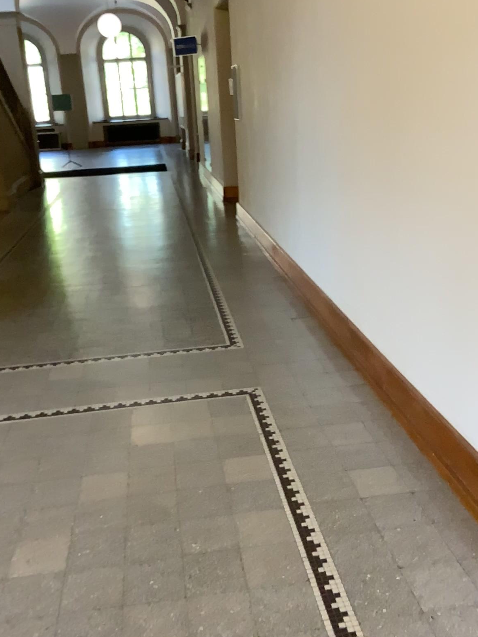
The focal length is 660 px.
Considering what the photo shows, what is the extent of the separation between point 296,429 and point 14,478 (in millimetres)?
1284

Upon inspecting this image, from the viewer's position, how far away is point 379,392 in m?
3.38

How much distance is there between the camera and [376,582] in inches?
83.5

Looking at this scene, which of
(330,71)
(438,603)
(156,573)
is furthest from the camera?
(330,71)

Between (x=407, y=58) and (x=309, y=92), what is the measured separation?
5.59 feet

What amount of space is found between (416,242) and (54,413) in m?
1.99

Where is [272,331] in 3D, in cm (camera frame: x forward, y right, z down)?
(442, 22, 9)

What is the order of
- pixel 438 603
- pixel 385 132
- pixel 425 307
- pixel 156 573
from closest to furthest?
pixel 438 603 < pixel 156 573 < pixel 425 307 < pixel 385 132

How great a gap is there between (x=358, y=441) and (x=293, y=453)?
12.1 inches

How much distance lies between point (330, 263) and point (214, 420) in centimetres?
152

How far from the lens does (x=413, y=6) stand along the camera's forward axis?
2602 mm

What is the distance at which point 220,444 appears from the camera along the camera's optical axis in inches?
119

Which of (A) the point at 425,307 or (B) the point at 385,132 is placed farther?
(B) the point at 385,132

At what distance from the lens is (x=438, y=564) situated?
2.19 metres

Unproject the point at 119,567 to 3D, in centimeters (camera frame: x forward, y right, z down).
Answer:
(226, -41, 85)

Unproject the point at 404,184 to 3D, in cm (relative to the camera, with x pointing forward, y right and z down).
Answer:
(290, 73, -59)

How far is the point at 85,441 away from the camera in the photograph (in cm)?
312

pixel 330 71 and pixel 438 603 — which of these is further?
pixel 330 71

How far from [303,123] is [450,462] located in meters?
2.79

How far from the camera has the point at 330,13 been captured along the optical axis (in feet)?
12.2

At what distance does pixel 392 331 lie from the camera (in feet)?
10.7

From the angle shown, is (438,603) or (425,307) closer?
(438,603)

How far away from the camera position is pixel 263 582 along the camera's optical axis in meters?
2.16
